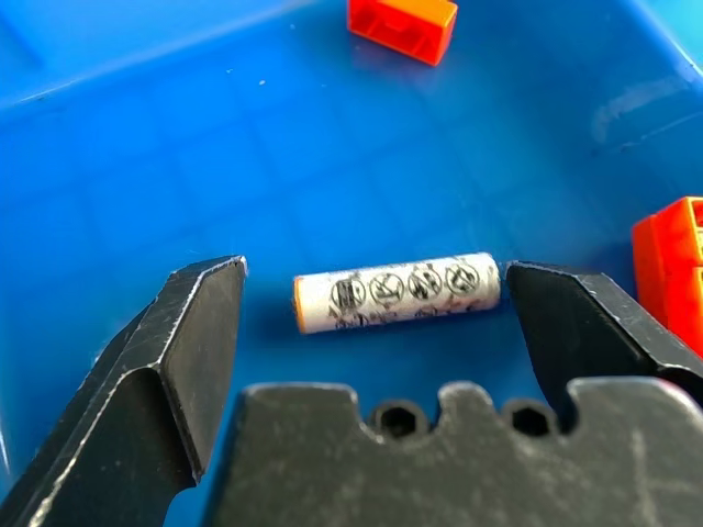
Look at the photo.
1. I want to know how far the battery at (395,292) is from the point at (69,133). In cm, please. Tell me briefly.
The distance separating the battery at (395,292) and the point at (69,133) is roughly 11.0cm.
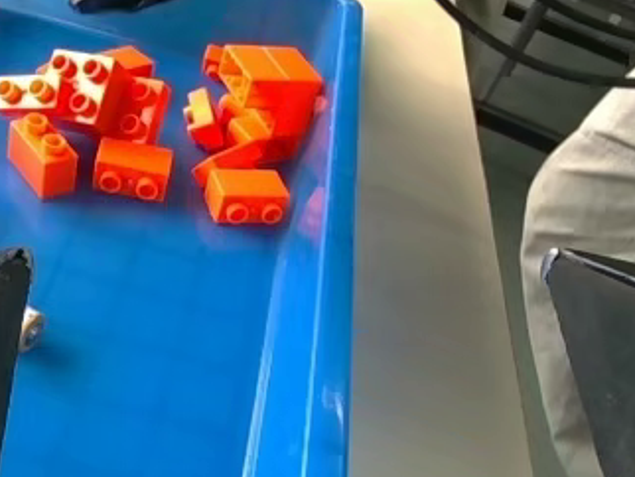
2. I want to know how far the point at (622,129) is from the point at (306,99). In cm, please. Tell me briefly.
The distance separating the point at (622,129) and the point at (306,99) is roughly 41.2cm.
